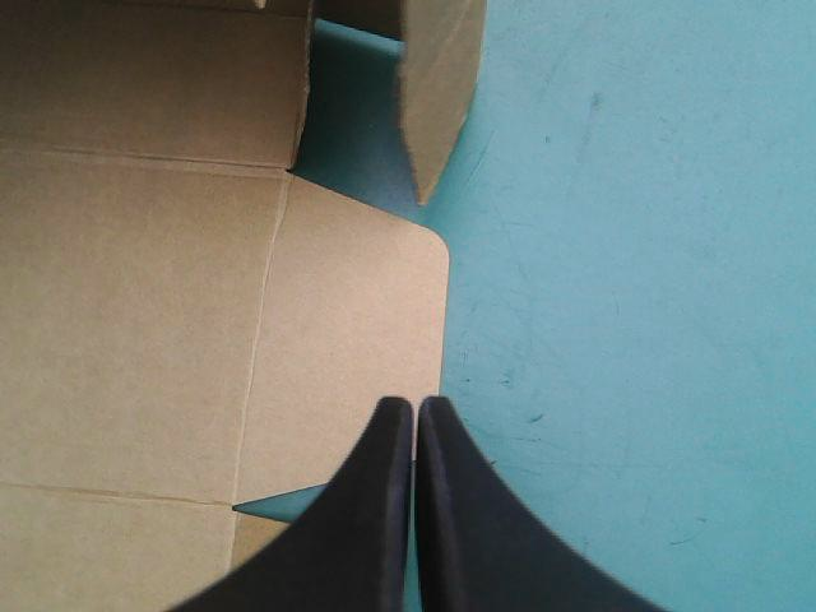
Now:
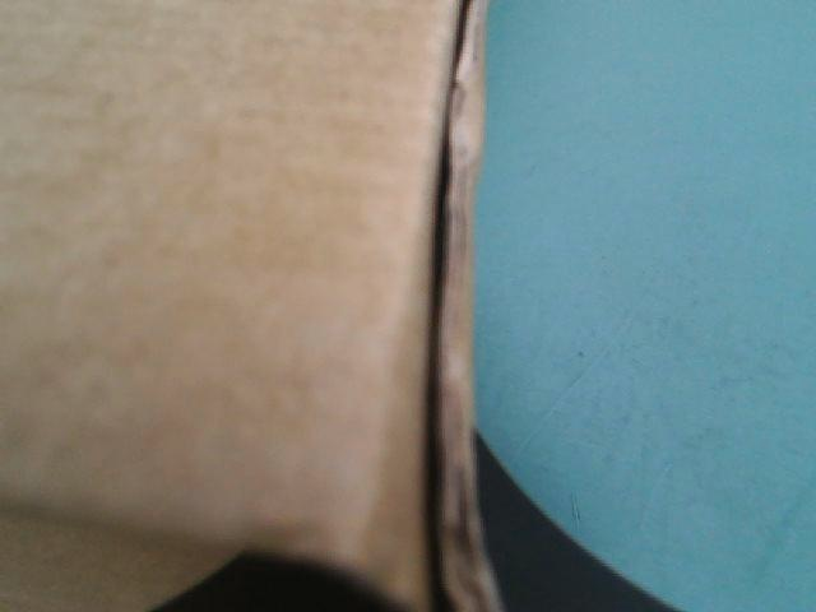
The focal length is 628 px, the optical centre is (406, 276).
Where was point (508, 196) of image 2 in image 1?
out of view
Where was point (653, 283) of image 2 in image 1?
out of view
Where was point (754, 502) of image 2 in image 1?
[538, 68]
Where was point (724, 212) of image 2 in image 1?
out of view
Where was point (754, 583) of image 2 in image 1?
[541, 108]
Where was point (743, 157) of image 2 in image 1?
out of view
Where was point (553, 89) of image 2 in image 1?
out of view
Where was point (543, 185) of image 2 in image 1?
out of view
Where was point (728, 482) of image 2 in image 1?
[523, 60]
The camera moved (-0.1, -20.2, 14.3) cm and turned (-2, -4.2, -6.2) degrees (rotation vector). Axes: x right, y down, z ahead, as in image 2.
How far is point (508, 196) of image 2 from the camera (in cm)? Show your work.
In image 1: out of view, so can't triangulate
Depth ~ 25.3 cm
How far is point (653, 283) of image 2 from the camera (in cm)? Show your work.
In image 1: out of view, so can't triangulate
Depth ~ 23.9 cm
